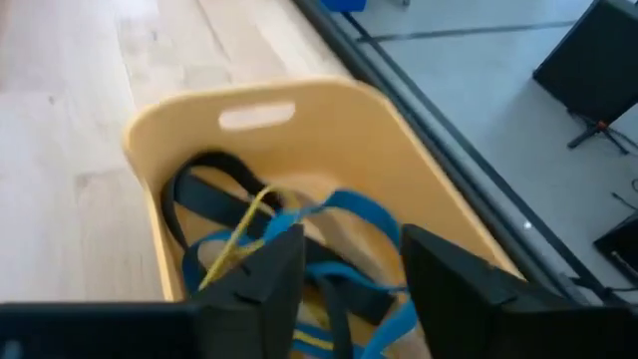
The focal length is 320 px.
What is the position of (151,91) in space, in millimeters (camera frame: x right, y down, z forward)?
(-145, -78, 275)

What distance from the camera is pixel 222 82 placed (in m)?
0.30

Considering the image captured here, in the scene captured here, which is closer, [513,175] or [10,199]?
[10,199]

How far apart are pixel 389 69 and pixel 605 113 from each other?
1260 millimetres

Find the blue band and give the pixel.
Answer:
(343,203)

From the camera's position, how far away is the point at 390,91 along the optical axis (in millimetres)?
310

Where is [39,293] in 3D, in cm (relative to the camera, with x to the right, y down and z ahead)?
(-15.0, 5.9, 17.0)

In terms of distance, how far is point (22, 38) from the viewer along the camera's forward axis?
28.3 centimetres

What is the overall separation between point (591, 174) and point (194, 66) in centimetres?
207.8

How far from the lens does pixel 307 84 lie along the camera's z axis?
19.4 cm

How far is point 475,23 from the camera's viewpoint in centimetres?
253.3

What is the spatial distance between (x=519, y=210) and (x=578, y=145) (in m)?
0.77

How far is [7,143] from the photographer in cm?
22.0

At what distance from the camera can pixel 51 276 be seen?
0.577 ft

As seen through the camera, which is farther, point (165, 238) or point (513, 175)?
point (513, 175)

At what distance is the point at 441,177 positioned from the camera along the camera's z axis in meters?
0.17

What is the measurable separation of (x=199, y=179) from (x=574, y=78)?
2.48m

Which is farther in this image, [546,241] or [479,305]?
[546,241]
